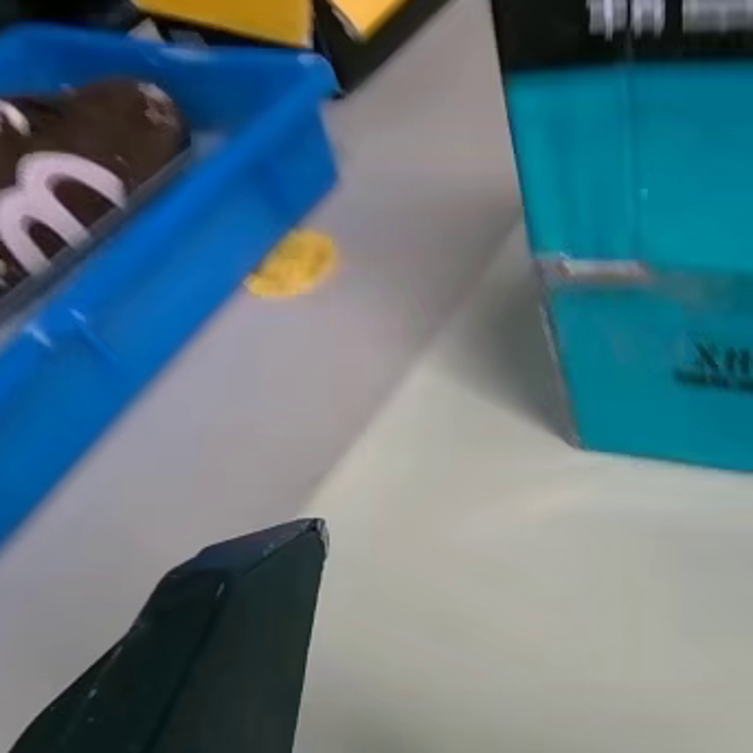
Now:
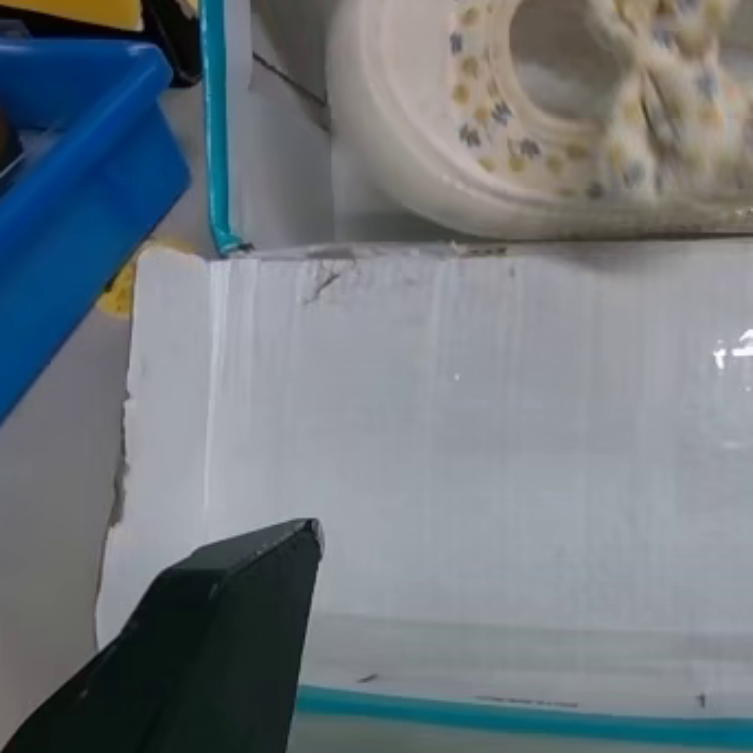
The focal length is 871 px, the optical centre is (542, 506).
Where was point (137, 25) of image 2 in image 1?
[305, 41]
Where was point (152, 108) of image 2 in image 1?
[313, 116]
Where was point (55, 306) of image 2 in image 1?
[209, 283]
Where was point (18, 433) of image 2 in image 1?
[163, 394]
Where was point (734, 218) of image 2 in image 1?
moved
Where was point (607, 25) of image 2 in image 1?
moved
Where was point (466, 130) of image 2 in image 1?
moved
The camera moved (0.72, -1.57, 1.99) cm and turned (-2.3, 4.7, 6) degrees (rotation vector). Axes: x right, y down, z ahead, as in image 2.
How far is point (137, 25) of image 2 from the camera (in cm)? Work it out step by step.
In image 1: (305, 41)
Lens distortion: too large to triangulate
Estimated depth ≈ 42.4 cm
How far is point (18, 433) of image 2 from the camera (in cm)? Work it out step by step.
In image 1: (163, 394)
Lens distortion: too large to triangulate
Estimated depth ≈ 34.0 cm
